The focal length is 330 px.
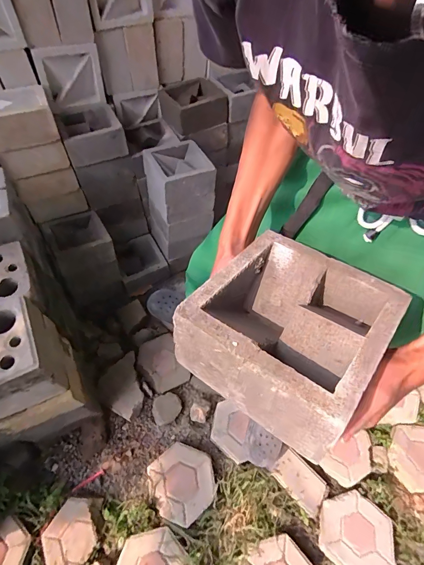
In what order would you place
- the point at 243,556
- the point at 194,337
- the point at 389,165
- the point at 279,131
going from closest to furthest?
1. the point at 389,165
2. the point at 194,337
3. the point at 279,131
4. the point at 243,556

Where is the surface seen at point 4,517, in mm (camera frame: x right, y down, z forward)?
(-583, 658, 938)

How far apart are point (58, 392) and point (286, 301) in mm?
674

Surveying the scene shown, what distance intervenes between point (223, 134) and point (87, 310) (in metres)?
0.874

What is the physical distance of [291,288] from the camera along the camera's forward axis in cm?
43.5

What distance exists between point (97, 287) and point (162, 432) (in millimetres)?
581

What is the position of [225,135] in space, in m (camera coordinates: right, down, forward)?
(0.053, -0.597, 1.353)

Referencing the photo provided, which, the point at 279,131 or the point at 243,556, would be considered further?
the point at 243,556

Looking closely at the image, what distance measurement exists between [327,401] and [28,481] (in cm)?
108.5

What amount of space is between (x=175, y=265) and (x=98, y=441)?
73.1cm

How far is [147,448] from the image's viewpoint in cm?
109.2

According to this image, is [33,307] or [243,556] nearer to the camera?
[33,307]

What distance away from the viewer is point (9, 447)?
1006 millimetres

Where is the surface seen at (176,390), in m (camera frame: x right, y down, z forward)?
(-0.129, 0.391, 1.208)

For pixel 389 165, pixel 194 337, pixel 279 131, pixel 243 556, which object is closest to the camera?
pixel 389 165

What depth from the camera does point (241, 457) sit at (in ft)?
3.447

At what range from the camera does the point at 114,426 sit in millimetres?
1130

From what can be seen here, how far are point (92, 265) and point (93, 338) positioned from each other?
0.276m

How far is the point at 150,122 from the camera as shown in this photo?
1.332 meters

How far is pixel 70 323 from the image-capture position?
46.70 inches

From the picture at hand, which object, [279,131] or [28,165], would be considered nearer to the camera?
[279,131]

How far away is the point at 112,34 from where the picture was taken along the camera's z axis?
3.666ft

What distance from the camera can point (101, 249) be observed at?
1.253 m
